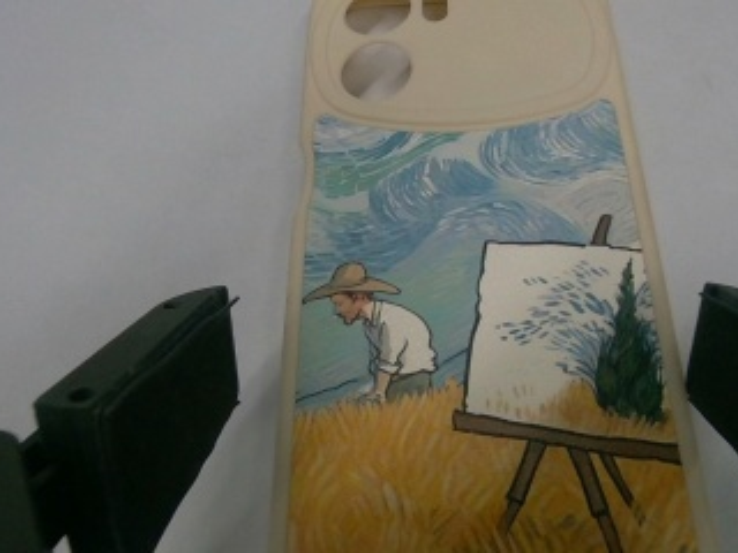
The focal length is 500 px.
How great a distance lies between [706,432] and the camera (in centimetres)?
8.5

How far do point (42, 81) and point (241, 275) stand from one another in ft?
0.312

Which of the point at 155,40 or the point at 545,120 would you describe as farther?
the point at 155,40

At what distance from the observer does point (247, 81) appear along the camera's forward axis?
0.485ft

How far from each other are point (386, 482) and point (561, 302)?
49 mm

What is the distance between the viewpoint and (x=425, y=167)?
0.382 ft

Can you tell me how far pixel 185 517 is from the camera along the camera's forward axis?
10.7 centimetres

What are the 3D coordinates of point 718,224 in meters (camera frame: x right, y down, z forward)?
(0.084, -0.013, 0.114)

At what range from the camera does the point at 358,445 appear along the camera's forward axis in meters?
0.096

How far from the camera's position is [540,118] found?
0.386 ft

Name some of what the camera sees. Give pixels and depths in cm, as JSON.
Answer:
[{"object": "phone case", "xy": [483, 335], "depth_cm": 9.9}]

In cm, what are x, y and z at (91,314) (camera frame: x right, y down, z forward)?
(-6.8, 0.9, 12.8)

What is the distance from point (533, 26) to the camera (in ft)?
0.418

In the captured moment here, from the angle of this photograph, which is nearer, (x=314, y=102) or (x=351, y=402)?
(x=351, y=402)

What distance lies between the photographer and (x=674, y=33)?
13.5 centimetres

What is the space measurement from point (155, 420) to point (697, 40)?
6.38 inches

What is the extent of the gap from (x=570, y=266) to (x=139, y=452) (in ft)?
0.275

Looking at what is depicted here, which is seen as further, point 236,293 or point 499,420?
point 236,293
